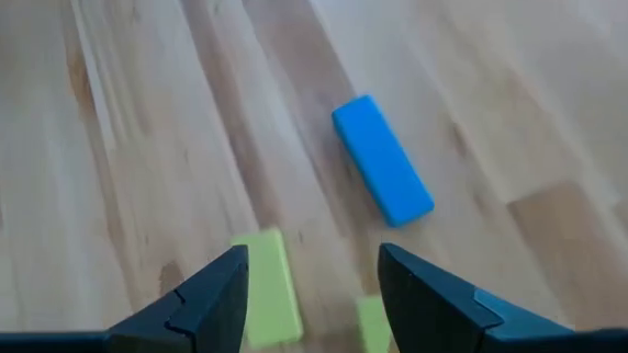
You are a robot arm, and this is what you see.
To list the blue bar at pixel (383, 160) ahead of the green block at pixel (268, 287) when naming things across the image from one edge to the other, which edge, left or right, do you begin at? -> right
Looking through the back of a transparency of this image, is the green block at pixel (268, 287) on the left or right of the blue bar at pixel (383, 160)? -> right
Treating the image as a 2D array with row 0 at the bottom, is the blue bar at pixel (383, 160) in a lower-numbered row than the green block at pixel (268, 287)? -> no
